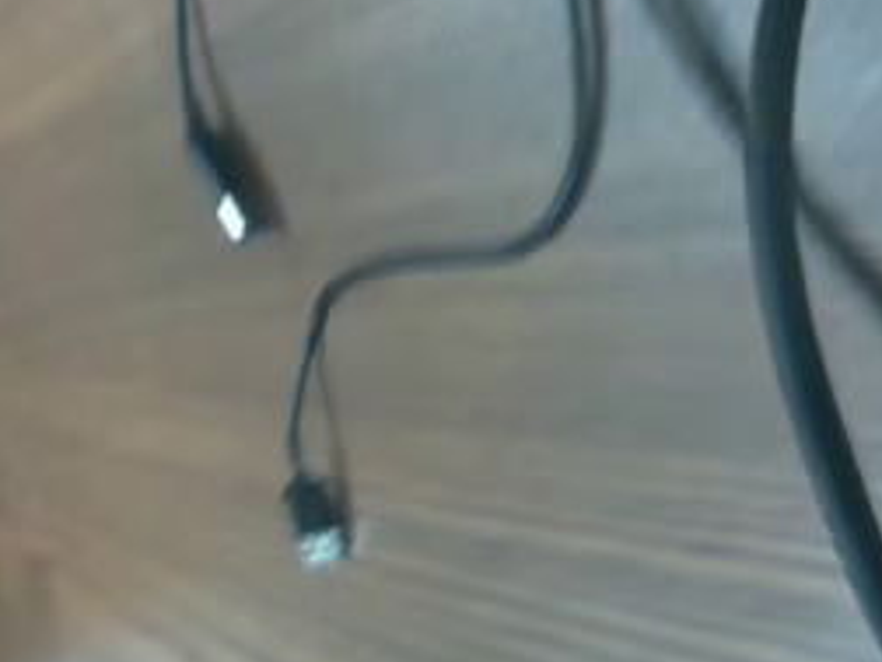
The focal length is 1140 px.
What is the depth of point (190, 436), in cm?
44.2
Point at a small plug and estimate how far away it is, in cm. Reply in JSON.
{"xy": [313, 499], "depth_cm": 36.8}
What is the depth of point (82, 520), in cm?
57.8
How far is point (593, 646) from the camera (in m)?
0.279
